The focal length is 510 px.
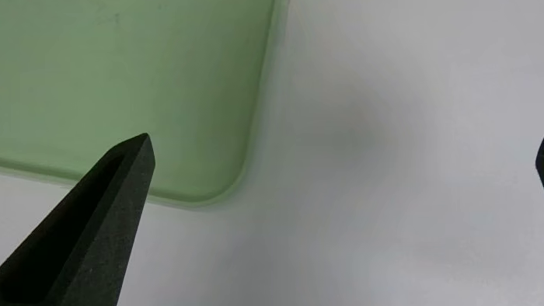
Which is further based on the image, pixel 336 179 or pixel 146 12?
pixel 146 12

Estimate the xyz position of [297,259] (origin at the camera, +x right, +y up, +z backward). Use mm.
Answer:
(16, -64, -302)

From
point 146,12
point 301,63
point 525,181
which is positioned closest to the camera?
point 525,181

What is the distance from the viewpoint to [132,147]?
11.4 centimetres

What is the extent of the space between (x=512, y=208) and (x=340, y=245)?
102 millimetres

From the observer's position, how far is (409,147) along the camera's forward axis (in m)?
0.299

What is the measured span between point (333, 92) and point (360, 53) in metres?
0.030

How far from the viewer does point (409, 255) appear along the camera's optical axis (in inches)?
11.42

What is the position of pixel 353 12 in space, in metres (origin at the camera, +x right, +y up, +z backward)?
(0.051, 0.088, -0.317)

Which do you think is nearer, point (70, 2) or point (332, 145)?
point (332, 145)

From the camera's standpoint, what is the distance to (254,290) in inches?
11.98

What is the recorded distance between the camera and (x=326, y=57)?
316mm

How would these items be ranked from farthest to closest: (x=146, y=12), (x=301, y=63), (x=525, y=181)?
(x=146, y=12) > (x=301, y=63) > (x=525, y=181)

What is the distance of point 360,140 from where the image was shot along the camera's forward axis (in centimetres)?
30.5

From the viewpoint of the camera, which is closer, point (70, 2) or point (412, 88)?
point (412, 88)

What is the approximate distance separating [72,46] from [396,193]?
9.19 inches

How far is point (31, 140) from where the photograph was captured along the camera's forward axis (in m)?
0.343

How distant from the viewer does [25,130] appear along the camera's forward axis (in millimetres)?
345

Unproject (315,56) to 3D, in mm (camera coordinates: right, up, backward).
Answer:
(28, 60, -318)

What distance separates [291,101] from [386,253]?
0.109 m

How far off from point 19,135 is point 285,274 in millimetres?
200

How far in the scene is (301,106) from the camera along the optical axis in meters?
0.315

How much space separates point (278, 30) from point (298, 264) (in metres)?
0.147
